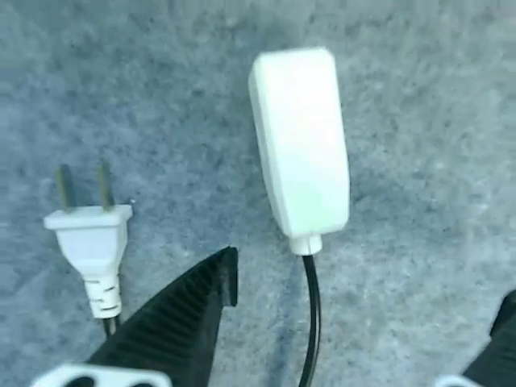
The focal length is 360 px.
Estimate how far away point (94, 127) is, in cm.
12.8
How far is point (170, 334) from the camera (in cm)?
8.7
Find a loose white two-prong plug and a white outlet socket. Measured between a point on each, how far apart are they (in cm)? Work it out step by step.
Loose white two-prong plug: at (89, 234), depth: about 12.1 cm
White outlet socket: at (300, 137), depth: about 10.3 cm
Offset across the image: about 7.4 cm
Depth offset = 12.1 - 10.3 = 1.8 cm
Straight-line distance = sqrt(offset across the image^2 + depth offset^2) = sqrt(7.4^2 + 1.8^2) = 7.6 cm
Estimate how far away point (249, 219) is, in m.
0.13
